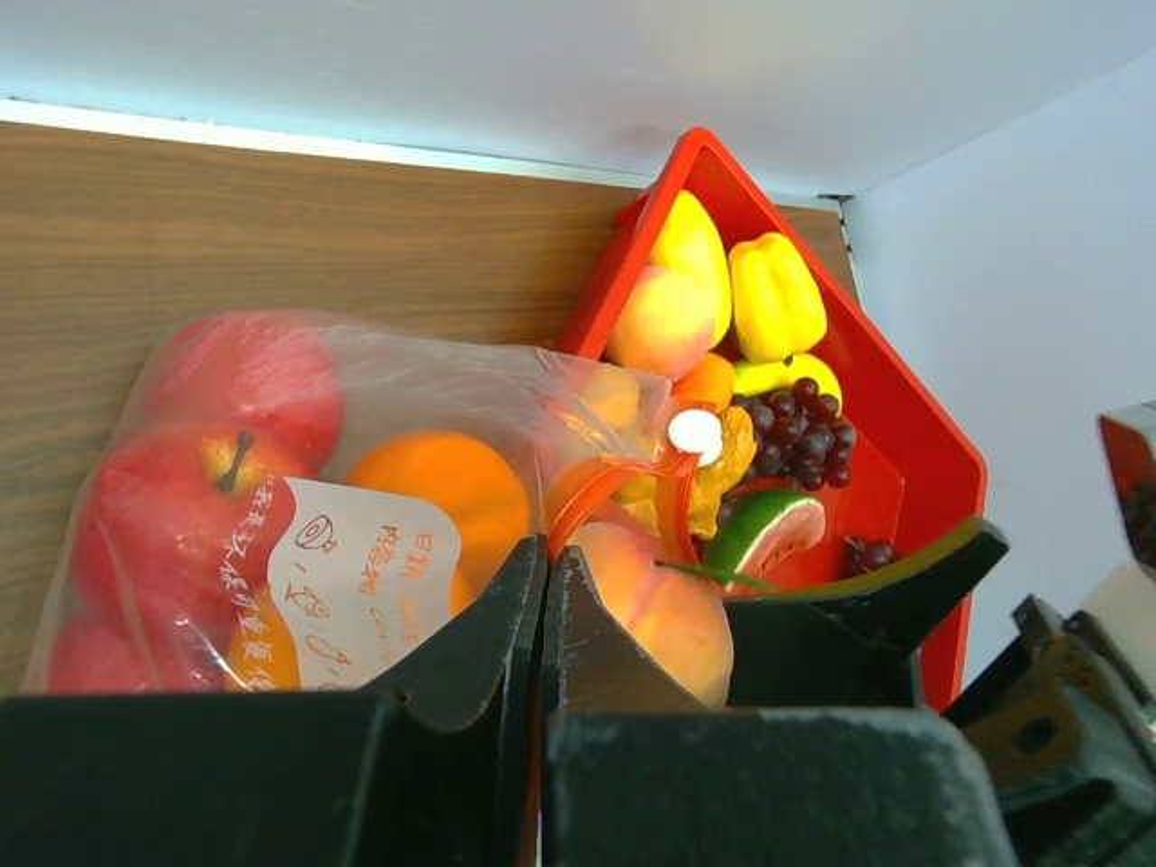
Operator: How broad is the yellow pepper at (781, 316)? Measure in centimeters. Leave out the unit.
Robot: 6.2
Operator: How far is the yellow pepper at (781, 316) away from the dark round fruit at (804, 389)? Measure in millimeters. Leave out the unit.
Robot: 64
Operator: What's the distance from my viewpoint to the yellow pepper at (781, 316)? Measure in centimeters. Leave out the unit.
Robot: 50.4
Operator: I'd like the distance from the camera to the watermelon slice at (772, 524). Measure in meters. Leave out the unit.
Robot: 0.503
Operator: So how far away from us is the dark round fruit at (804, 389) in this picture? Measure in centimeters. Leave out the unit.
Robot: 53.5
